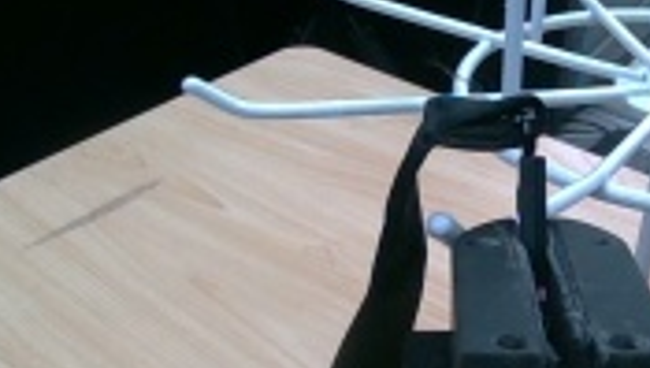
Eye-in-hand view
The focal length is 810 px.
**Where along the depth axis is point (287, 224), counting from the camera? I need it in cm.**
I'd estimate 47.9cm.

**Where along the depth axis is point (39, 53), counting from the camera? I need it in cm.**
I'd estimate 112.8cm.

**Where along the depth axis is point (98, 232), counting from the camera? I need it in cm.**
I'd estimate 48.4cm.

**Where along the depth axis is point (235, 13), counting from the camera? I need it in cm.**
I'd estimate 136.3cm.

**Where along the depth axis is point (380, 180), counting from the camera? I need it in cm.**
I'd estimate 51.0cm.

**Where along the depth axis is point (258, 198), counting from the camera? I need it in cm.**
I'd estimate 50.2cm.

